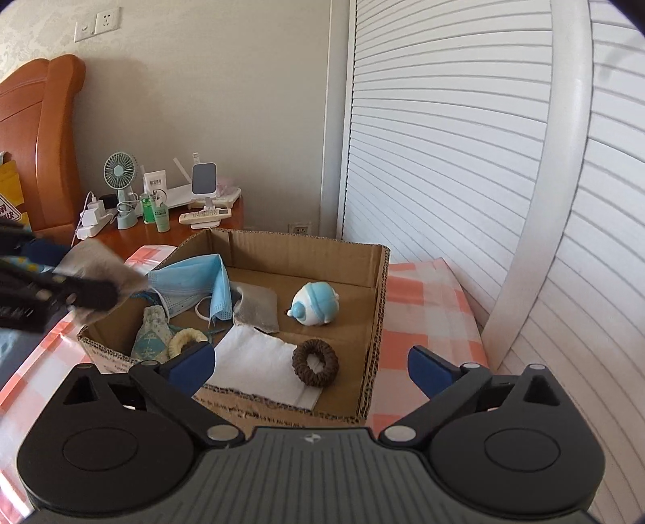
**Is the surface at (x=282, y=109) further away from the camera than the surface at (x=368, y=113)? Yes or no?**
Yes.

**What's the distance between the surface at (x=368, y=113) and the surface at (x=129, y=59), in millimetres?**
772 millimeters.

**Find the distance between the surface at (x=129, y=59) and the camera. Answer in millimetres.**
625 millimeters.

